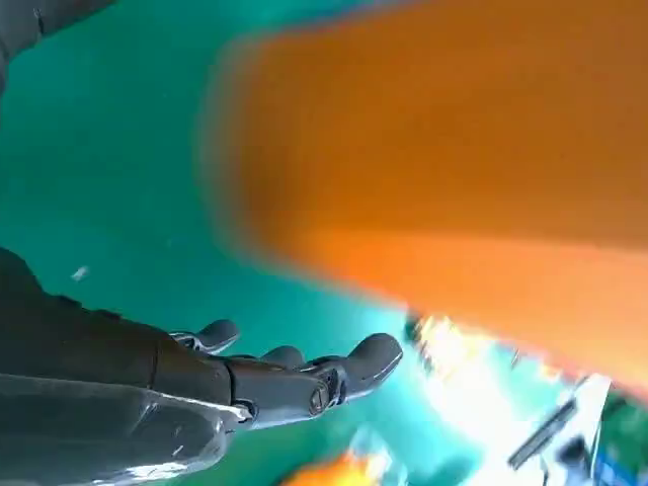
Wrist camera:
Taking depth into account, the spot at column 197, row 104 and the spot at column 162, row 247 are 7.3 cm apart.
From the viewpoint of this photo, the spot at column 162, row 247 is 21.7 cm away.
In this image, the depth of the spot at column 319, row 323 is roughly 31.2 cm.
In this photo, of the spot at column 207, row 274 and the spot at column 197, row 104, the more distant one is the spot at column 207, row 274.
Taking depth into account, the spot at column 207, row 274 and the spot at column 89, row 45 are 12.5 cm apart.
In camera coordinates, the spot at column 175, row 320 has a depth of 24.4 cm.
